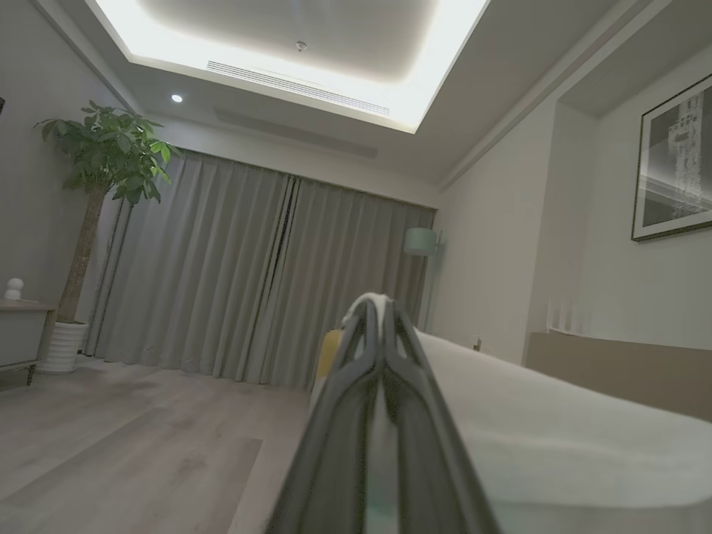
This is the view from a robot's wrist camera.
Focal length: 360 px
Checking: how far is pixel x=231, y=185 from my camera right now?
3.58 m

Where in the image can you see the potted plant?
x=104, y=156

